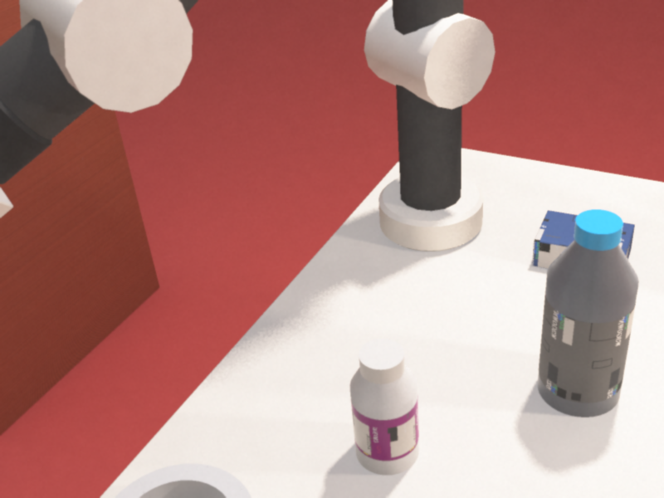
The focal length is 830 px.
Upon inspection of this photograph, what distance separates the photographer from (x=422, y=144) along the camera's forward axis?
746mm

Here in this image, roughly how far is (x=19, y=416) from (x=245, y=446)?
1.336 meters

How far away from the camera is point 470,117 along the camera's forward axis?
2.770 meters

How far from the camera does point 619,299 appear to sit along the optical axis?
546mm

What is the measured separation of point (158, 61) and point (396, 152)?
215.7cm

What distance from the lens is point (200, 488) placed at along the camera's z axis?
0.561 meters

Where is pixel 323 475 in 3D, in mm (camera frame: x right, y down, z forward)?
(-6, 160, 583)

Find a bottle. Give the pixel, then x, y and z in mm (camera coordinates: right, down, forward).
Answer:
(588, 319), at (172, 47, 554)

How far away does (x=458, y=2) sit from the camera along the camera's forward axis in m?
0.682

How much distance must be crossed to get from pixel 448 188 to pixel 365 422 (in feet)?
0.968

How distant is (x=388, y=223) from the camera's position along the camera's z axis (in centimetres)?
79.6

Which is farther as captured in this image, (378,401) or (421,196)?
(421,196)

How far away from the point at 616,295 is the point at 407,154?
27.4cm

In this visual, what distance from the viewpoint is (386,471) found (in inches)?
22.68

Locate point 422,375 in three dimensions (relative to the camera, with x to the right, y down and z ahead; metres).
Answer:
(0.072, 0.101, 0.656)

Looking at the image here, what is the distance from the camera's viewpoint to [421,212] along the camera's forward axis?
784 millimetres

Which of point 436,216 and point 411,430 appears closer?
point 411,430

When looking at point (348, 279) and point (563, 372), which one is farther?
point (348, 279)
